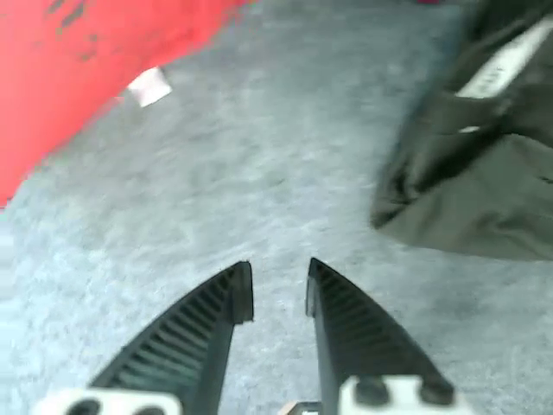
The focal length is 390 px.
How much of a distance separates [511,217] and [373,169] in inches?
2.87

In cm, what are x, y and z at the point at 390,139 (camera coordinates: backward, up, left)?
(-19.7, 3.5, -5.8)

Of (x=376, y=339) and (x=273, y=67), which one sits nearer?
(x=376, y=339)

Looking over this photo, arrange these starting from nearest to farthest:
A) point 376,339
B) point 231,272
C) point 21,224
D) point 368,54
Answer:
point 376,339 → point 231,272 → point 368,54 → point 21,224

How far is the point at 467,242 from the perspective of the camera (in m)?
0.200

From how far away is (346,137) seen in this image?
19.6 cm

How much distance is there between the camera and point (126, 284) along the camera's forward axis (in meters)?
0.226

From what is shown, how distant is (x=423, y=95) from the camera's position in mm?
189

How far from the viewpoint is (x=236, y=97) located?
0.617 ft

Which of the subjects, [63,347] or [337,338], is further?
[63,347]

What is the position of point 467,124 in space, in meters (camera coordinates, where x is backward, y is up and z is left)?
(-0.162, 0.035, -0.079)

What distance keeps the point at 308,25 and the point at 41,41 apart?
0.108 metres

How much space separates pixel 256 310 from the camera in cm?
23.3

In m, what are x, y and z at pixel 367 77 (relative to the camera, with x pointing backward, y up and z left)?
(-0.185, 0.062, -0.044)

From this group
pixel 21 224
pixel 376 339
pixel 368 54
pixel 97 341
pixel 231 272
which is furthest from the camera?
pixel 97 341

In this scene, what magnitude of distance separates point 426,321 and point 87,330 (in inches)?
8.12

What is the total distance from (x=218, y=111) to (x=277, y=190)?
0.164 ft

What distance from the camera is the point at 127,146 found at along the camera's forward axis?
196mm

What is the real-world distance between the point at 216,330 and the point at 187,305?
0.51 inches

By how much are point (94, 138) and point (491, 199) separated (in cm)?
19.8

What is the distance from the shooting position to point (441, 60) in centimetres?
18.3

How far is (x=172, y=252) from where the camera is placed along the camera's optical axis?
0.219m

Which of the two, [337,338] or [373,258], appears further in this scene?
[373,258]
